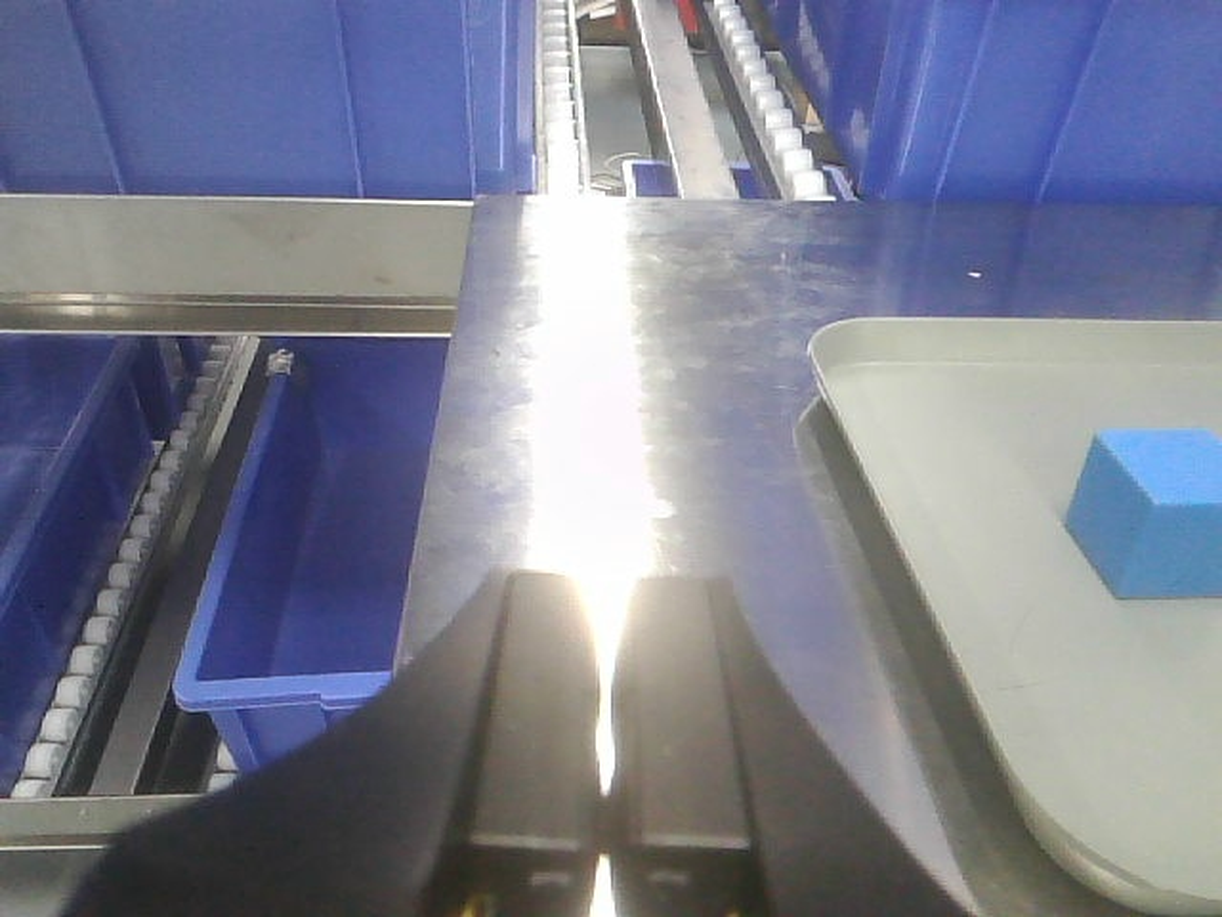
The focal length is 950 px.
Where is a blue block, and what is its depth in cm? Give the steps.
Position in the image: (1142, 516)
Opposite edges: (1144, 430), (1144, 597)
Apparent size = 597 - 430 = 167 px
True size ≈ 4.7 cm
Depth = focal length · true size / apparent size = 950 · 4.7 / 167 = 26.7 cm
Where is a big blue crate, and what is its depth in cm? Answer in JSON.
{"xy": [294, 629], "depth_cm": 95.1}
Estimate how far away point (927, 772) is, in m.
0.23
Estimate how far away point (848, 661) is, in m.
0.26
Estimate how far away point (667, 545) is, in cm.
29.5
